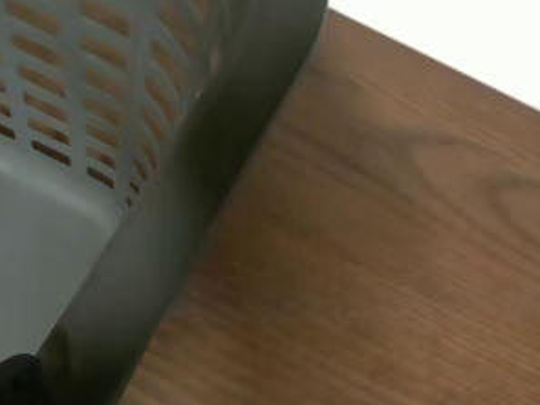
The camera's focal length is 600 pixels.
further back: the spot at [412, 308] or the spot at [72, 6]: The spot at [412, 308].
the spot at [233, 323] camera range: 39 centimeters.
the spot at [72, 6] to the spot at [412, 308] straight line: 30 centimeters.
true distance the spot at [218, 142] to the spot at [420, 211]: 35 centimeters.
